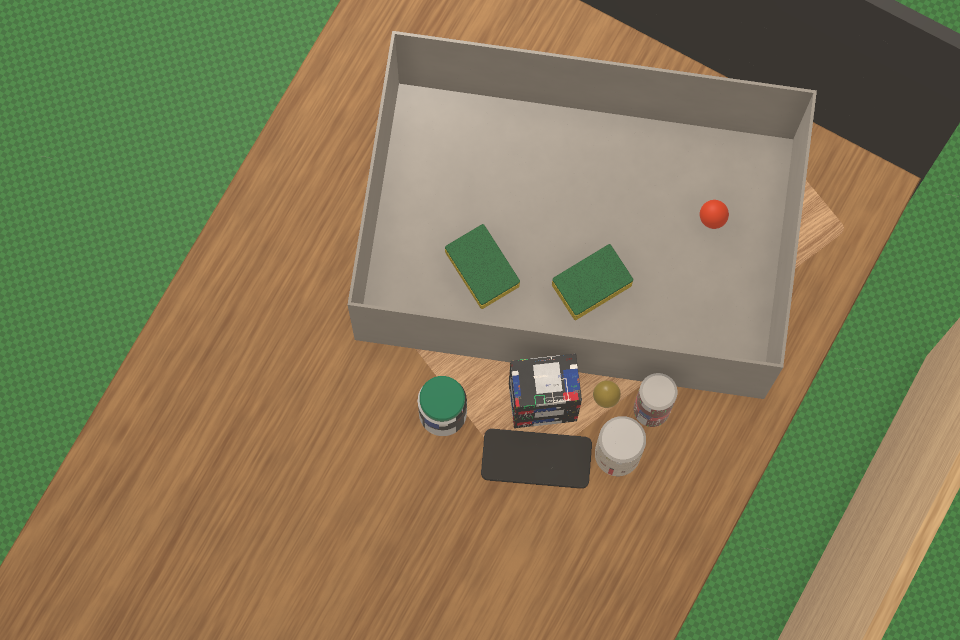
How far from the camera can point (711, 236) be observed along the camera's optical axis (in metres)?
3.59

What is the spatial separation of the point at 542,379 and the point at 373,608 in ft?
1.36

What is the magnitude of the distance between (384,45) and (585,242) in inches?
16.80

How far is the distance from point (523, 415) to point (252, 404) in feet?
1.32

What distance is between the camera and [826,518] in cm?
438.0

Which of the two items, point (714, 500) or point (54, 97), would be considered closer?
point (714, 500)

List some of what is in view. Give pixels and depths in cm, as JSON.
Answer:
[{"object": "box", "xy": [544, 390], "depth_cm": 337.8}, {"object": "jar", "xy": [442, 406], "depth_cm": 341.7}]

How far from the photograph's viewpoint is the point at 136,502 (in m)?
3.50

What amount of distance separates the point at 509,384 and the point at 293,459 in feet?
1.08

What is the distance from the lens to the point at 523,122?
3629mm

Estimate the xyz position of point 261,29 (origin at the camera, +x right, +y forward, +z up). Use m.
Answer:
(-0.410, 4.584, 0.545)

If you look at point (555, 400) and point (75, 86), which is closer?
point (555, 400)

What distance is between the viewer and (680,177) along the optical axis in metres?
3.61

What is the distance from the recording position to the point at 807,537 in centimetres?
437.2

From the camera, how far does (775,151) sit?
11.881 feet

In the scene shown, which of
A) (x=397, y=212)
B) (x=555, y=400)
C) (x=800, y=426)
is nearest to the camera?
(x=555, y=400)

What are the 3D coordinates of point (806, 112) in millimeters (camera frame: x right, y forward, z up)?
(464, 3476, 295)

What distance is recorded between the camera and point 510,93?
11.847 feet
